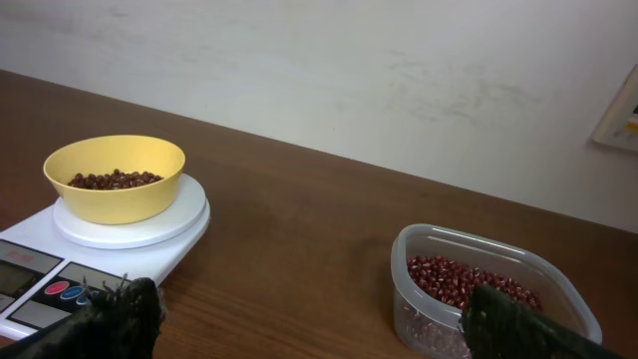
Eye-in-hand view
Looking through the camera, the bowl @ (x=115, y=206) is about 0.283 m away.
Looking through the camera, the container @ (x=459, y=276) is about 0.307 m away.
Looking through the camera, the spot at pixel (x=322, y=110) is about 0.606 m away.
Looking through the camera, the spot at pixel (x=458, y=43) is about 0.513 m away.
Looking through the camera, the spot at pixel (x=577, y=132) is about 0.530 m away.
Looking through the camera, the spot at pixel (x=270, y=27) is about 0.564 m away.
